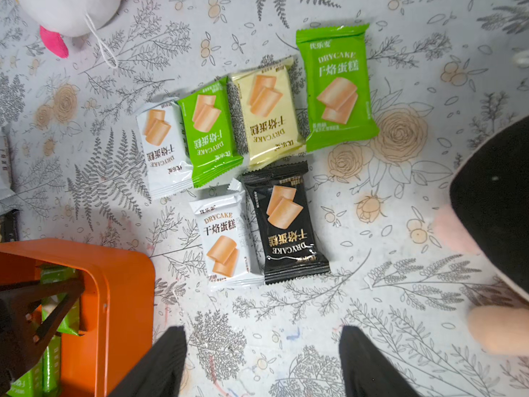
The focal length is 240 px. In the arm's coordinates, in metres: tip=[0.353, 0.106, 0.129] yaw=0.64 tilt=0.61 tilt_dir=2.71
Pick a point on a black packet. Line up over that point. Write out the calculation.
Black packet: pixel (296, 258)
Going straight down, the gripper lands at: (304, 277)
Gap right in the picture ≈ -0.006 m
Gap up in the picture ≈ 0.014 m
Picture right, in the arm's axes = (cos(yaw), sin(yaw)) = (cos(0.64), sin(0.64)) = (0.802, 0.597)
Picture up, in the arm's axes = (-sin(yaw), cos(yaw)) = (-0.597, 0.802)
Move = gap right · picture right + gap up · picture up = -0.006 · (0.802, 0.597) + 0.014 · (-0.597, 0.802) = (-0.013, 0.008) m
Target = tip + move = (0.353, 0.106) + (-0.013, 0.008) = (0.340, 0.114) m
Distance to move = √((-0.013)² + 0.008²) = 0.015 m
Lined up to begin with (within 0.02 m)? 0.015 < 0.02, so yes
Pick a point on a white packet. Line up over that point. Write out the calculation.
White packet: pixel (158, 116)
Going straight down, the gripper lands at: (304, 277)
Gap right in the picture ≈ -0.135 m
Gap up in the picture ≈ 0.132 m
Picture right, in the arm's axes = (cos(yaw), sin(yaw)) = (cos(0.64), sin(0.64)) = (0.802, 0.597)
Picture up, in the arm's axes = (-sin(yaw), cos(yaw)) = (-0.597, 0.802)
Move = gap right · picture right + gap up · picture up = -0.135 · (0.802, 0.597) + 0.132 · (-0.597, 0.802) = (-0.187, 0.025) m
Target = tip + move = (0.353, 0.106) + (-0.187, 0.025) = (0.166, 0.131) m
Distance to move = √((-0.187)² + 0.025²) = 0.189 m
Lined up to begin with (within 0.02 m)? 0.189 ≥ 0.02, so no
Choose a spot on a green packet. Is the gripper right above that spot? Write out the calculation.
Green packet: pixel (332, 47)
Going straight down, the gripper lands at: (304, 277)
Gap right in the picture ≈ 0.023 m
Gap up in the picture ≈ 0.162 m
Picture right, in the arm's axes = (cos(yaw), sin(yaw)) = (cos(0.64), sin(0.64)) = (0.802, 0.597)
Picture up, in the arm's axes = (-sin(yaw), cos(yaw)) = (-0.597, 0.802)
Move = gap right · picture right + gap up · picture up = 0.023 · (0.802, 0.597) + 0.162 · (-0.597, 0.802) = (-0.078, 0.144) m
Target = tip + move = (0.353, 0.106) + (-0.078, 0.144) = (0.275, 0.250) m
Distance to move = √((-0.078)² + 0.144²) = 0.164 m
Lined up (within 0.02 m)? 0.164 ≥ 0.02, so no
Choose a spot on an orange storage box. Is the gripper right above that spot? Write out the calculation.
Orange storage box: pixel (100, 355)
Going straight down, the gripper lands at: (304, 277)
Gap right in the picture ≈ -0.159 m
Gap up in the picture ≈ -0.063 m
Picture right, in the arm's axes = (cos(yaw), sin(yaw)) = (cos(0.64), sin(0.64)) = (0.802, 0.597)
Picture up, in the arm's axes = (-sin(yaw), cos(yaw)) = (-0.597, 0.802)
Move = gap right · picture right + gap up · picture up = -0.159 · (0.802, 0.597) + (-0.063) · (-0.597, 0.802) = (-0.090, -0.145) m
Target = tip + move = (0.353, 0.106) + (-0.090, -0.145) = (0.263, -0.039) m
Distance to move = √((-0.090)² + (-0.145)²) = 0.171 m
Lined up (within 0.02 m)? 0.171 ≥ 0.02, so no
